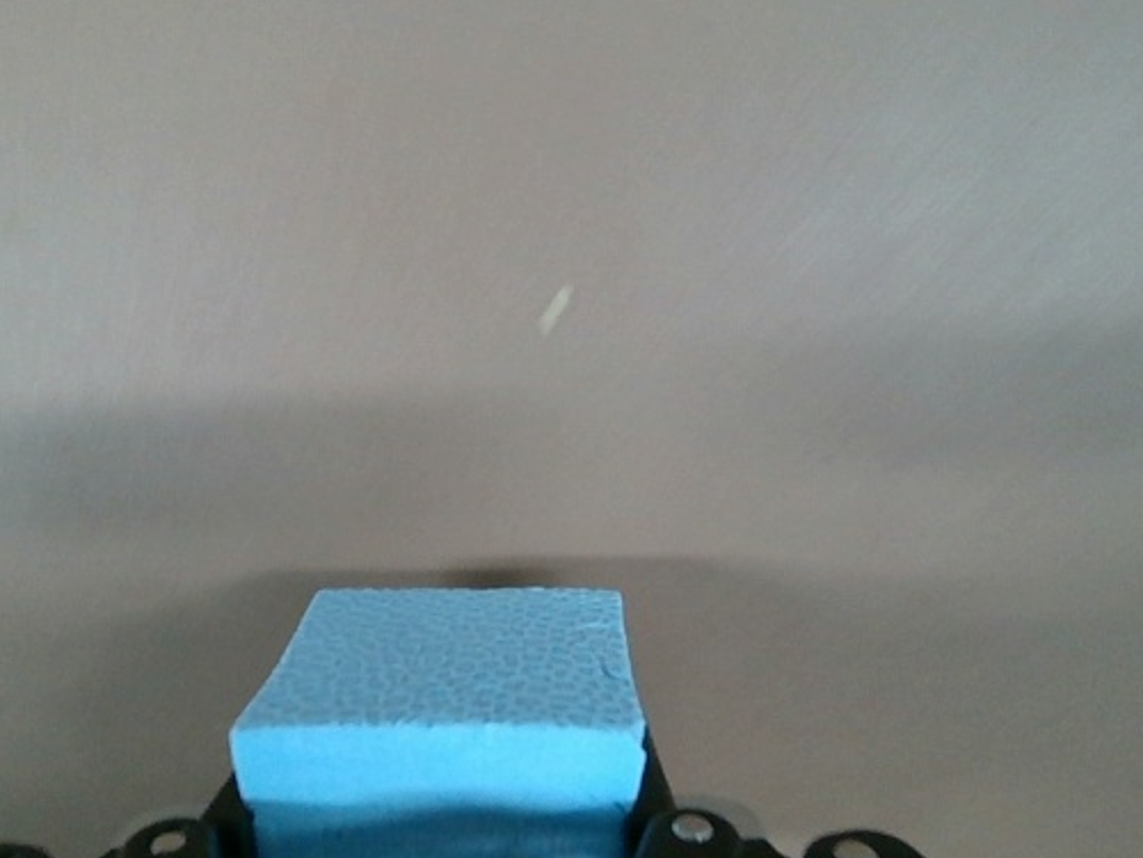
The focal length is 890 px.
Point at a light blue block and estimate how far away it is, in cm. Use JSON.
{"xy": [442, 758], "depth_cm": 12.6}
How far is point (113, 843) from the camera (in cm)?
22.7
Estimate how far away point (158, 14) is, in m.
0.203
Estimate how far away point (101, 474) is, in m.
0.216
